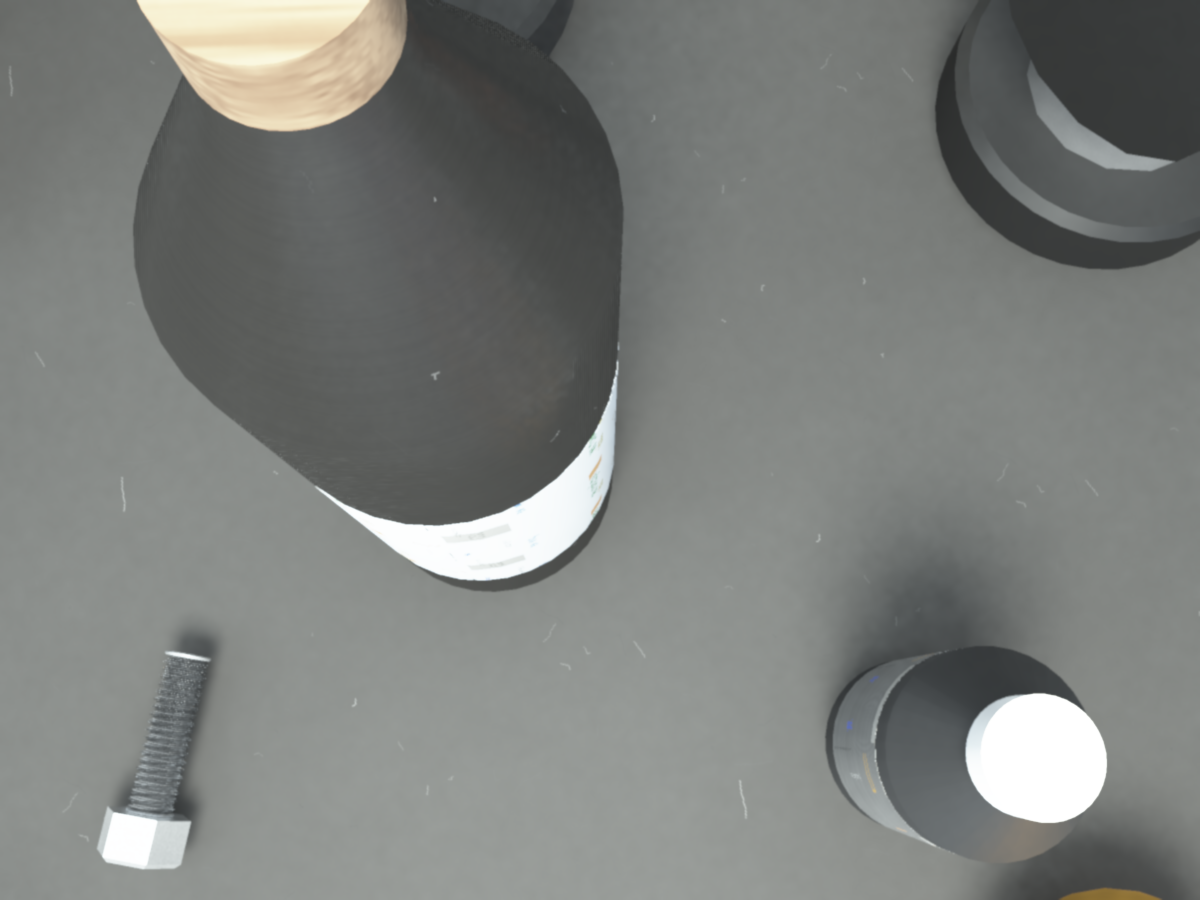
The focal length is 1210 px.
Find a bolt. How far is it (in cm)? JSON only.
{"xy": [158, 777], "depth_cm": 40.5}
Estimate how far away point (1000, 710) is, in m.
0.30
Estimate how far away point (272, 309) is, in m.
0.18
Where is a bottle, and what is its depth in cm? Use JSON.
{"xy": [394, 268], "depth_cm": 17.8}
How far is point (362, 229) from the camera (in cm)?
17.1
